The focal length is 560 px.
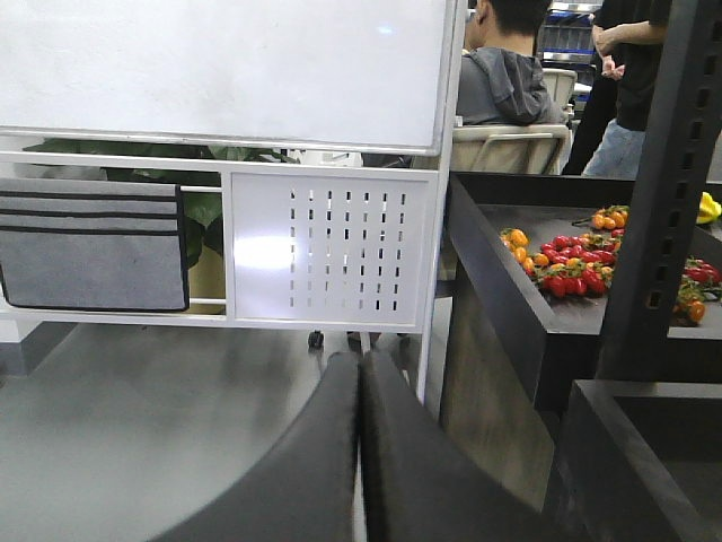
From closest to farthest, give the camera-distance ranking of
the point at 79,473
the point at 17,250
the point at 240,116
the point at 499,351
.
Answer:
the point at 499,351
the point at 240,116
the point at 17,250
the point at 79,473

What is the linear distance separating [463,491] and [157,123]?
117.7cm

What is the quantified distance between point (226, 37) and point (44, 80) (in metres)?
0.37

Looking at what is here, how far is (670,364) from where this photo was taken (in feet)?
1.98

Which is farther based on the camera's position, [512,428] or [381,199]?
[381,199]

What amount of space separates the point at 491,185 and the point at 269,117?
1.686 ft

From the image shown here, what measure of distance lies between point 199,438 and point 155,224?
649 mm

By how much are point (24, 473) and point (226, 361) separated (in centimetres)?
64.6

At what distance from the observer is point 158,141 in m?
1.13

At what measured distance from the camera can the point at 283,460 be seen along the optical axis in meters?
0.08

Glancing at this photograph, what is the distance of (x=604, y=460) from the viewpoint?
1.499ft

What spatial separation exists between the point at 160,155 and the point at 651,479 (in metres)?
1.10

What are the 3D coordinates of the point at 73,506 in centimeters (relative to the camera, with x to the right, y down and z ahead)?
(-64.6, 57.5, 128.6)

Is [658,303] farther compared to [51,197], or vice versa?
[51,197]

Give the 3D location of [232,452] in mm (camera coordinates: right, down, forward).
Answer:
(-326, 518, 1473)

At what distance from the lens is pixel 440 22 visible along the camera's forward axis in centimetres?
108.1

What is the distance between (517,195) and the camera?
127.5cm

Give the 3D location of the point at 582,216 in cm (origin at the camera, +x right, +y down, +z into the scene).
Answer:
(49.2, -8.3, 122.8)

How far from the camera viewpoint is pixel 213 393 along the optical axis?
5.588ft

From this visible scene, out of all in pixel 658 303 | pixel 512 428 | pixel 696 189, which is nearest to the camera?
pixel 696 189

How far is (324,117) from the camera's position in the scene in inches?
44.62

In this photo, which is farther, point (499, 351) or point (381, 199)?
point (381, 199)

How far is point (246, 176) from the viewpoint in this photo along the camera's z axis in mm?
1172
